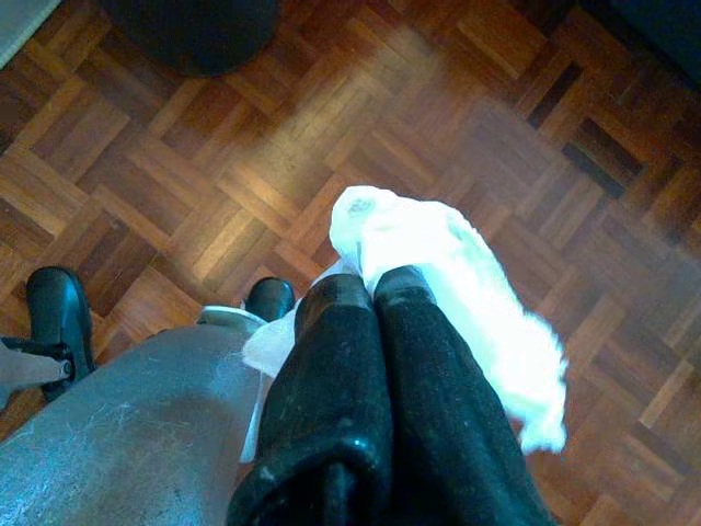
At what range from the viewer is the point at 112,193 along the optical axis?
0.643 m

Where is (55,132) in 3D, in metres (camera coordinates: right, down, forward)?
(-0.427, -0.190, 0.636)

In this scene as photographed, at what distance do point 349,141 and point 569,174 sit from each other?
1.161 ft

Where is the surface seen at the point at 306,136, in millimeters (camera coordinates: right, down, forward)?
(-64, -190, 662)

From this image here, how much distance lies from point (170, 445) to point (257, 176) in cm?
57.0

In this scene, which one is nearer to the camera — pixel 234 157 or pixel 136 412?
pixel 136 412

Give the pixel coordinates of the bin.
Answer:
(192, 33)

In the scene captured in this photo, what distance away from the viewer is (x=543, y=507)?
5.5 centimetres

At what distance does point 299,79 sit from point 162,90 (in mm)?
202

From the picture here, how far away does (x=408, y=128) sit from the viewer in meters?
0.673

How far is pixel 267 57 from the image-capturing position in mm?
651

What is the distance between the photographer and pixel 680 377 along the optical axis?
2.352 feet

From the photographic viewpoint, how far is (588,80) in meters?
0.692

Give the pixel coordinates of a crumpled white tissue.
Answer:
[460,275]

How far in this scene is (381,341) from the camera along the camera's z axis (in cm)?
6.7

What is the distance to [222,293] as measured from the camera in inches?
25.98

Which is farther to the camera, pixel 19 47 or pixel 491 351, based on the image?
pixel 19 47

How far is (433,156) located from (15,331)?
66.8 cm
